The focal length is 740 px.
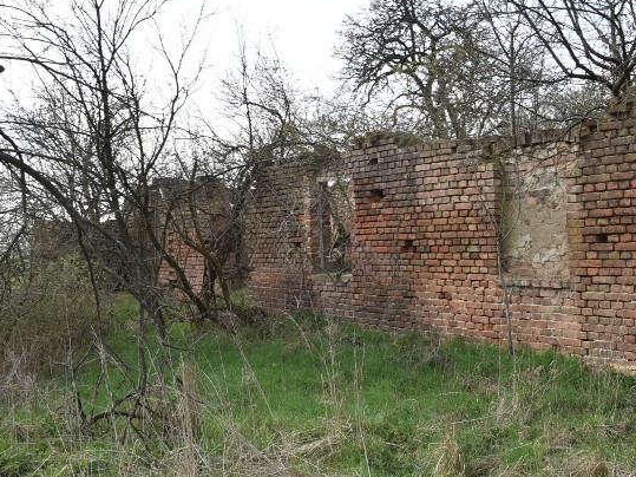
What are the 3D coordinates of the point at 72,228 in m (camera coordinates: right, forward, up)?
(-2.37, 7.28, 0.10)

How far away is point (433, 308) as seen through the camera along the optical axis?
861cm

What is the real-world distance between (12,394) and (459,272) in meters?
4.72

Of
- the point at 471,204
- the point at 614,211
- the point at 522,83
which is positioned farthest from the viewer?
the point at 522,83

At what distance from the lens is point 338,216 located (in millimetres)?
10979

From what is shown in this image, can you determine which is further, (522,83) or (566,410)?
(522,83)

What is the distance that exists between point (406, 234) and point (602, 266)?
8.87 feet

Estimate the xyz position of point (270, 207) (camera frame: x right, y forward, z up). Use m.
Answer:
(-0.74, 11.67, 0.50)

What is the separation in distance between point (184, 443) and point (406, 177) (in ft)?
16.6

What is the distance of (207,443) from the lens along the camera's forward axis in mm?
4798

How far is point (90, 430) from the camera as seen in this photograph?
5217 millimetres

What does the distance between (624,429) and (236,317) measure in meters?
6.27

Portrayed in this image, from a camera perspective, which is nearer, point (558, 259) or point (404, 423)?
point (404, 423)

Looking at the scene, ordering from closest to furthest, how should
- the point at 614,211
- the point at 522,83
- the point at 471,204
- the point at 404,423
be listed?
the point at 404,423 → the point at 614,211 → the point at 471,204 → the point at 522,83

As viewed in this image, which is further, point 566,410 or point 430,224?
point 430,224

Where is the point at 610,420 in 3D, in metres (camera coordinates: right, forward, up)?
(2.15, 5.38, -1.34)

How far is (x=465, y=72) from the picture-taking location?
12.3m

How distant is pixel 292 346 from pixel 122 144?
341 centimetres

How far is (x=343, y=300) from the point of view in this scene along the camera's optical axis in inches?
394

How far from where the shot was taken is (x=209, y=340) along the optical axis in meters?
10.2

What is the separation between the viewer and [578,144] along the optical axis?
6.91 meters

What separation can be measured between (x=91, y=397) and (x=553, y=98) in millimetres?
8669

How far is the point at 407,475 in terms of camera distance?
454 centimetres
